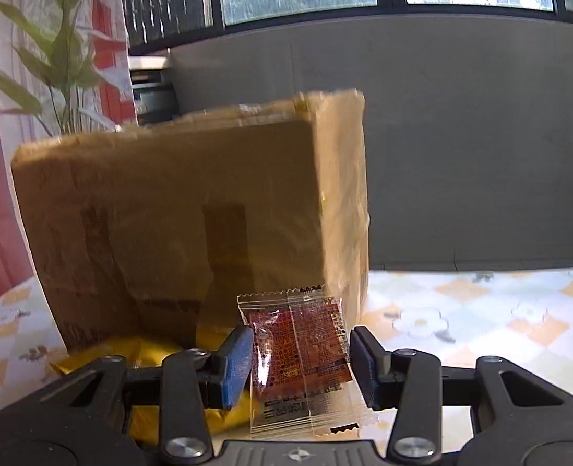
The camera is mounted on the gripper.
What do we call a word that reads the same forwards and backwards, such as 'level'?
It is called a palindrome.
Give the depth of the yellow snack bag at (146, 354) relative to the camera. Measure in cm. Round it.
Approximately 22 cm
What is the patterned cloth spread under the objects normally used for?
Covering a table
Is point (202, 230) more in the foreground than the checked flower cloth at (537, 313)? Answer yes or no.
Yes
whats closer to the camera point (48, 353) or point (315, 40)
Point (48, 353)
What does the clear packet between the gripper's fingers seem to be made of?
It seems to be made of thin, shiny plastic.
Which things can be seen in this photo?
A brown box-like object, a clear packet with reddish-brown contents, a yellow packet, a patterned cloth, a leafy plant, a reddish curtain and a black gripper are in view.
